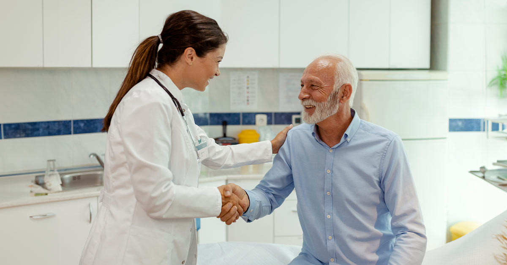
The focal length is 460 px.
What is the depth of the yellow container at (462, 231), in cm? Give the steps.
Endpoints: (451, 239), (480, 224)
True size: about 24.7 cm
Size in the image = sqrt((480 - 451)^2 + (239 - 224)^2) = 33 px
Distance = focal length * true size / size in the image = 460 * 24.7 / 33 = 344.3 cm
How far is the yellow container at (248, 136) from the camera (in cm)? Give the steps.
Endpoints: (237, 136), (259, 136)
True size: about 17.7 cm
Size in the image = 259 - 237 = 22 px
Distance = focal length * true size / size in the image = 460 * 17.7 / 22 = 370.1 cm
